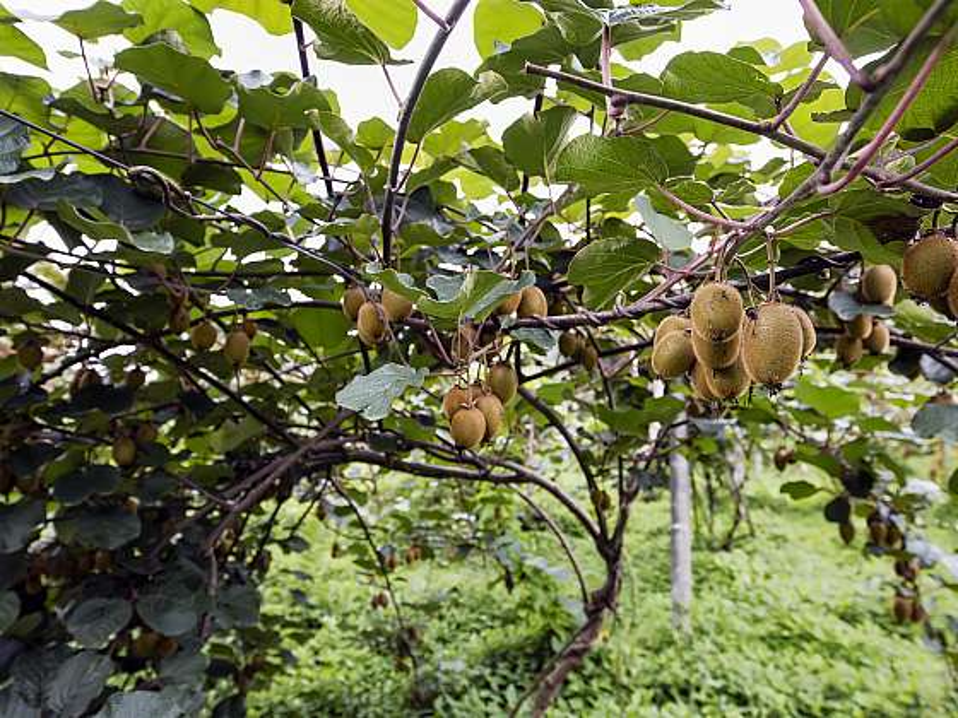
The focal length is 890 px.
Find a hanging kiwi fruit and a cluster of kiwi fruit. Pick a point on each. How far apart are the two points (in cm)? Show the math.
Hanging kiwi fruit: at (929, 265), depth ≈ 70.6 cm
Cluster of kiwi fruit: at (731, 344), depth ≈ 73.0 cm
Gap in the image plane ≈ 16.3 cm
Depth gap = 73.0 - 70.6 = 2.4 cm
Total distance = √(gap in the image plane² + depth gap²) = √(16.3² + 2.4²) = 16.5 cm
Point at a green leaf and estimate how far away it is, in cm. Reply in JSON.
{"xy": [177, 76], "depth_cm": 99.1}
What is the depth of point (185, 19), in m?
1.084
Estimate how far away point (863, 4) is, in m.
0.622
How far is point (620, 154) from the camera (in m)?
0.737
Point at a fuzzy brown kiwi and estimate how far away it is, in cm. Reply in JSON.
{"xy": [772, 344], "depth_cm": 69.6}
